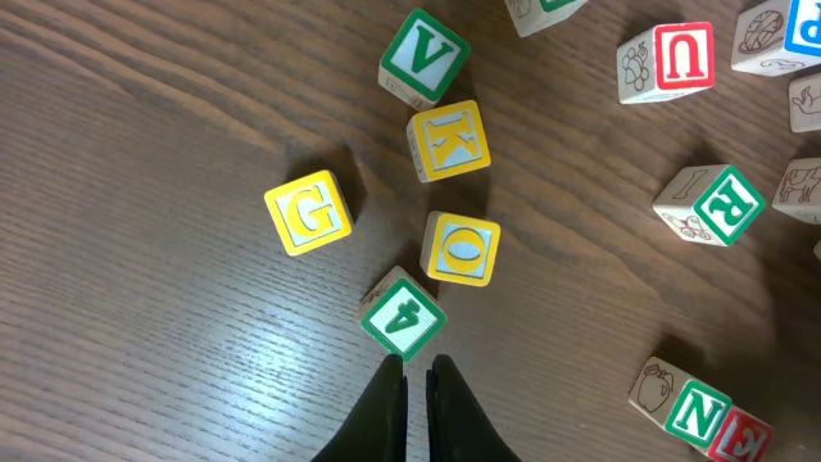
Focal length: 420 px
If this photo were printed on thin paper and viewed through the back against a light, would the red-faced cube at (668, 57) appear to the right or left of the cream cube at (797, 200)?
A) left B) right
B
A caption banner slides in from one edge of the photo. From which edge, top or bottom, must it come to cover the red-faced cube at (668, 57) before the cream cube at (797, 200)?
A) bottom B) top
B
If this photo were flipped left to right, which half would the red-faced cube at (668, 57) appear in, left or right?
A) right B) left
B
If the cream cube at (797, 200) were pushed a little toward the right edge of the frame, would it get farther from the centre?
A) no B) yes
B
